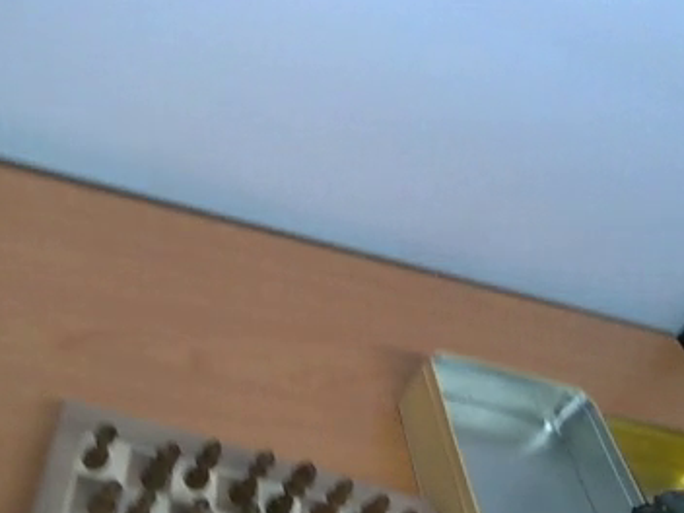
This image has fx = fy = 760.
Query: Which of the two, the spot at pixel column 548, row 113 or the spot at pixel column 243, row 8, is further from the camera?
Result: the spot at pixel column 548, row 113
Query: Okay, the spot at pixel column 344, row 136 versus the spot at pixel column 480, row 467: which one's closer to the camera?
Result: the spot at pixel column 480, row 467
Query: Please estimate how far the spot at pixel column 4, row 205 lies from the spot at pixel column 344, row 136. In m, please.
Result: approximately 0.336m
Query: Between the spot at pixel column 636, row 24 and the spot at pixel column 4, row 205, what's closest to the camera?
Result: the spot at pixel column 4, row 205
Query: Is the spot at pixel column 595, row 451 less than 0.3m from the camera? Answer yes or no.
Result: no
